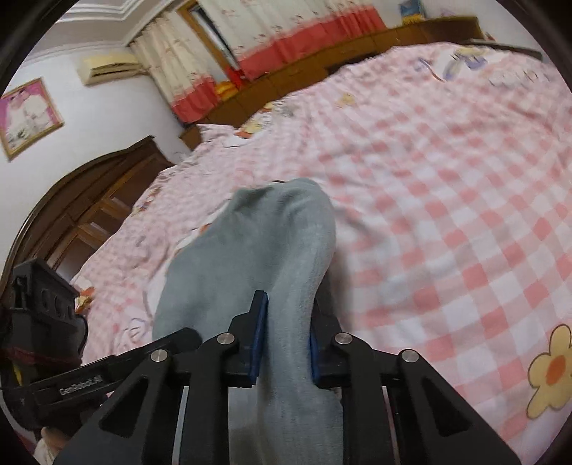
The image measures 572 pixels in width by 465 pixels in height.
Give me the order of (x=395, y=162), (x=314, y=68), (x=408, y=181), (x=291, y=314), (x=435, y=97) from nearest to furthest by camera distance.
(x=291, y=314)
(x=408, y=181)
(x=395, y=162)
(x=435, y=97)
(x=314, y=68)

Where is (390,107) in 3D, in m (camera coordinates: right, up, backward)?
(0.188, 0.240, -0.312)

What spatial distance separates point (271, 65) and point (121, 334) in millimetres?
2571

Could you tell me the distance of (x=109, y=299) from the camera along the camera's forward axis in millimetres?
441

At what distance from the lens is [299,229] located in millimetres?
138

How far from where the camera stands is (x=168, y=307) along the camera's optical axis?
0.516 feet

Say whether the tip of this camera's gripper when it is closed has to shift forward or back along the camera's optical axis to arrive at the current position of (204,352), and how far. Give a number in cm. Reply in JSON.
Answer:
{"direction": "back", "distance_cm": 6.1}

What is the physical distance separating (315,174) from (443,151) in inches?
6.47

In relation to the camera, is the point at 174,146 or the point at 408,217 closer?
the point at 408,217

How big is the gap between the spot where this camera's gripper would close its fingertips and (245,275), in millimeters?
38

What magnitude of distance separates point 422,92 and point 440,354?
1.459 feet

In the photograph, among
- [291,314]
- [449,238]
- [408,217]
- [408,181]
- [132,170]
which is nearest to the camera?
[291,314]

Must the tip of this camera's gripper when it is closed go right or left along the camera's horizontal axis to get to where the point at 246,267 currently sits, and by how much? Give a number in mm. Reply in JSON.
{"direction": "left", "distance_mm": 29}

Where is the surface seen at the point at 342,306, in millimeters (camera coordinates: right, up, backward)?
(41, -48, -152)

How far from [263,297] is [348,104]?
47.3 cm

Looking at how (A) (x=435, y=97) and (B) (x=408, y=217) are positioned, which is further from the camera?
(A) (x=435, y=97)

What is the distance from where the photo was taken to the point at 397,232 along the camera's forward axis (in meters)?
0.161

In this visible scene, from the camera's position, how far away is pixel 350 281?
0.537ft

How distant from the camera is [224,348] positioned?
7.2 cm

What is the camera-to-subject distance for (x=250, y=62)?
179.9cm

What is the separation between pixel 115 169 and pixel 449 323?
71.59 inches

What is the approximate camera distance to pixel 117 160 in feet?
3.967

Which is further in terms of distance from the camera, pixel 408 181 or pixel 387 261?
pixel 408 181

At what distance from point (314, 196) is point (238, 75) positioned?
2559mm

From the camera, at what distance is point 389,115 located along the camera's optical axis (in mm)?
288

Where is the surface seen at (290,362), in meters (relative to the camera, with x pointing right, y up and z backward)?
(0.001, -0.051, -0.083)

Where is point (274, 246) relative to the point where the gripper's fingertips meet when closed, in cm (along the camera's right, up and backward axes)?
(-0.9, 3.3, -1.6)
